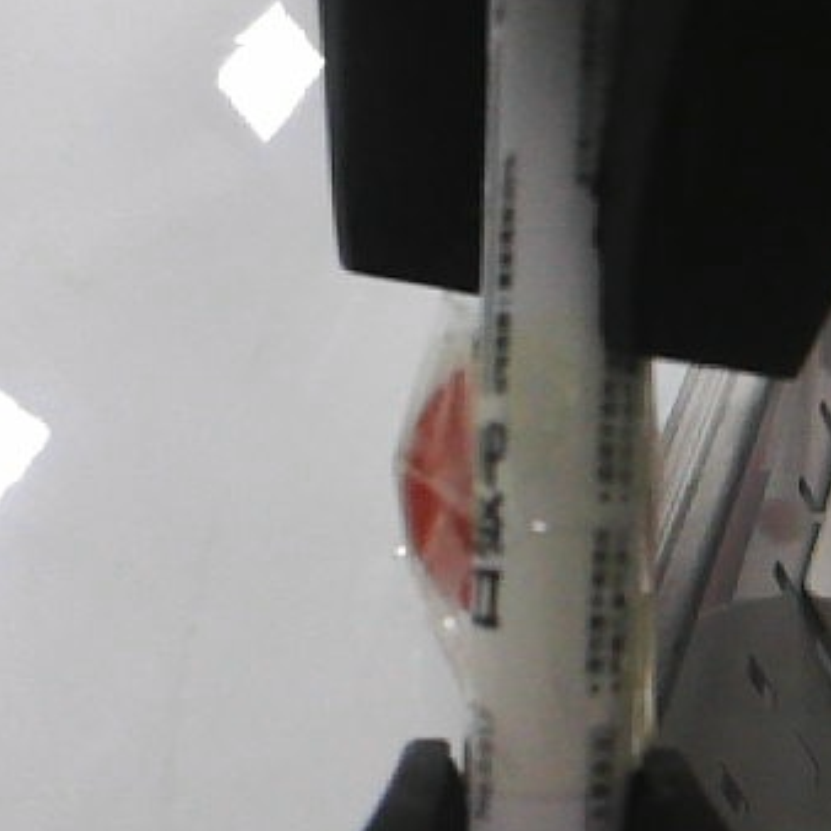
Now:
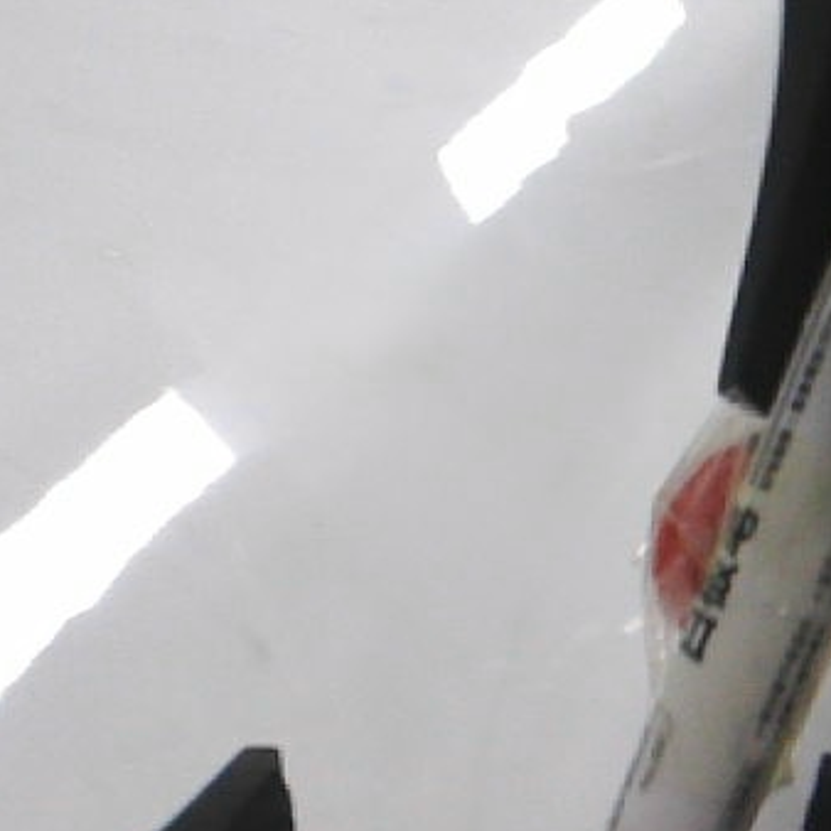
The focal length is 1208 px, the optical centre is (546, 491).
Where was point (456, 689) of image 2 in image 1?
[140, 617]
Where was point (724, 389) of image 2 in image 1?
moved
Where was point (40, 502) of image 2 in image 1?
out of view
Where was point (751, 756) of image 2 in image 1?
moved
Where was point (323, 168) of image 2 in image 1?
out of view
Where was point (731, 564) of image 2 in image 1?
moved
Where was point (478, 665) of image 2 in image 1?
[165, 586]
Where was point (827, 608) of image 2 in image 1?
moved
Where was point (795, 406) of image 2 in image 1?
moved
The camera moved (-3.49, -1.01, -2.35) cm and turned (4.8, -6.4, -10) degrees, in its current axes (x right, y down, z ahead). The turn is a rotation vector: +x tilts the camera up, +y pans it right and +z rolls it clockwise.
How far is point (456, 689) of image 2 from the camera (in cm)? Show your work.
Match in image 1: (140, 617)
Lens distortion: small
Corrected for the turn = (140, 617) rotated by (-4.8, 6.4, 10) degrees = (258, 655)
Disparity in x = 258 - 456 = -198 px
Pixels from centre = 258 - 546 = -288 px
Depth = (focal length * move right - pixels from centre * move ahead) / disparity = (1208 * (-3.49) - (-288) * (-2.35)) / (-198) = (-4215.92 - 676.8) / (-198) = -4892.72 / (-198) = 24.7 cm
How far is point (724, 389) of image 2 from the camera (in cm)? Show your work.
Match in image 1: it moved, so can't triangulate
Estimated depth: about 14.2 cm
